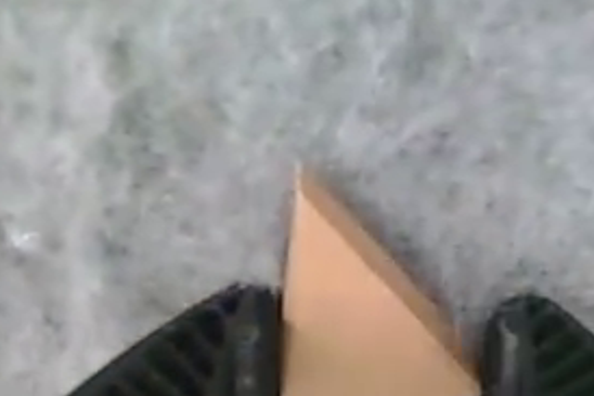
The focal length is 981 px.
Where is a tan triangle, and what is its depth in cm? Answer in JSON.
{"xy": [346, 375], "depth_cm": 11.9}
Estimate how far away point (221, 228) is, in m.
0.114
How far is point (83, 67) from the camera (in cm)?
10.5
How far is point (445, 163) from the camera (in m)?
0.111
